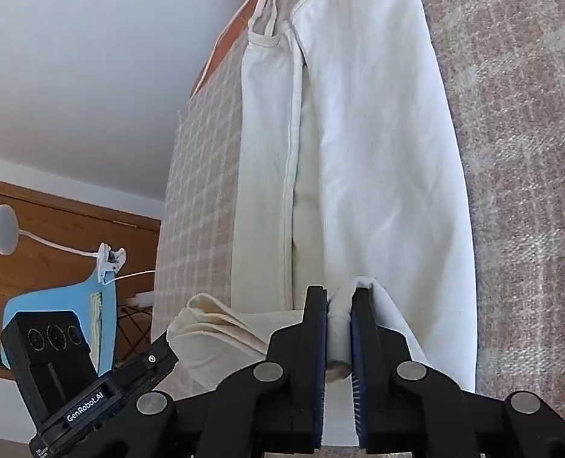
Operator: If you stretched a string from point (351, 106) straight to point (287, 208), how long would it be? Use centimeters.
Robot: I get 9.0 cm.
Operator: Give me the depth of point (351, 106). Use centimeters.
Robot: The depth is 25.1 cm.
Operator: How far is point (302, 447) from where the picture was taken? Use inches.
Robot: 2.7 in, roughly.
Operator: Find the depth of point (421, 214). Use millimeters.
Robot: Depth: 191 mm.
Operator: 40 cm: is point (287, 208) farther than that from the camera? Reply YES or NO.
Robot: NO
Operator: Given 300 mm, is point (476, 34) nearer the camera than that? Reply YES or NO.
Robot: YES
